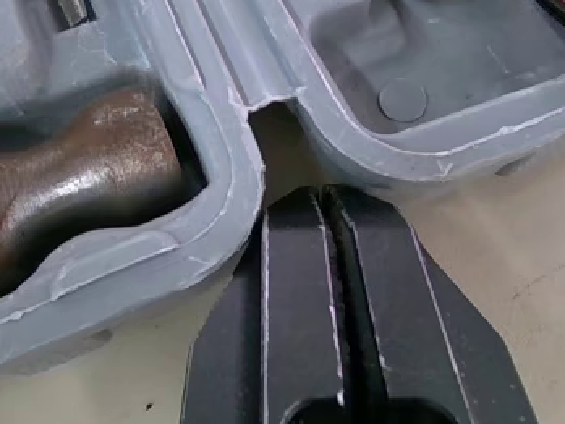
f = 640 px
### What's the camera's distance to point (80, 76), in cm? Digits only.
9.7

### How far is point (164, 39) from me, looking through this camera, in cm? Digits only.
9.3

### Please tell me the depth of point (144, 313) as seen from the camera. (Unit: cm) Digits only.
8.0

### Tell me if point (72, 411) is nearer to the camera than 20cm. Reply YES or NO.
YES

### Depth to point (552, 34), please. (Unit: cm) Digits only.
10.6

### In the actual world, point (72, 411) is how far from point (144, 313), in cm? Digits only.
2.7

